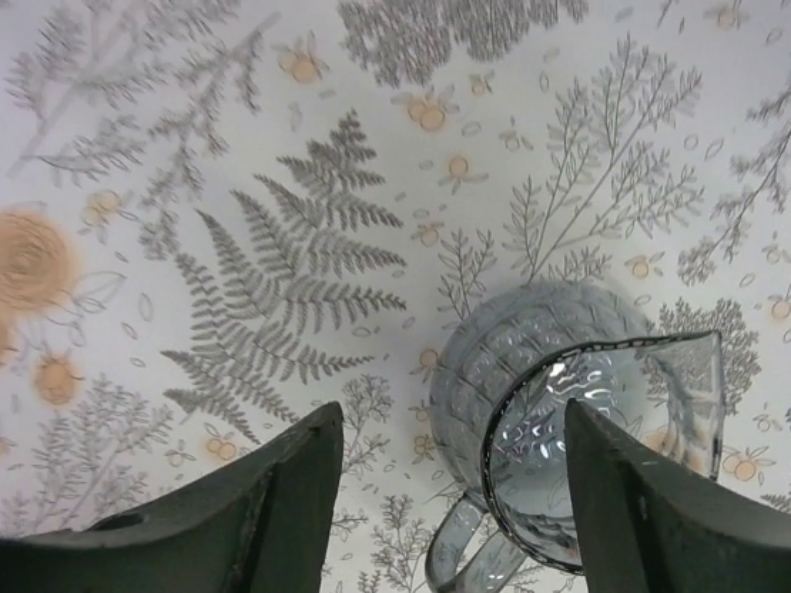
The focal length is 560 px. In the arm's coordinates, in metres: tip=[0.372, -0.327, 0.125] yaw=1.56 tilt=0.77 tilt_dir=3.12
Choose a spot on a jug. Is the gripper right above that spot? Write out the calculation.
Jug: pixel (513, 406)
Going straight down, the gripper lands at: (451, 369)
Offset right in the picture ≈ 0.019 m
Offset up in the picture ≈ -0.002 m
Picture right, in the arm's axes = (cos(yaw), sin(yaw)) = (cos(1.56), sin(1.56)) = (0.011, 1.000)
Picture up, in the arm's axes = (-sin(yaw), cos(yaw)) = (-1.000, 0.011)
Move = offset right · picture right + offset up · picture up = 0.019 · (0.011, 1.000) + (-0.002) · (-1.000, 0.011) = (0.002, 0.019) m
Goal = tip + move = (0.372, -0.327) + (0.002, 0.019) = (0.374, -0.308) m
Length of the move = √(0.002² + 0.019²) = 0.019 m
Lined up (within 0.02 m)? 0.019 < 0.02, so yes
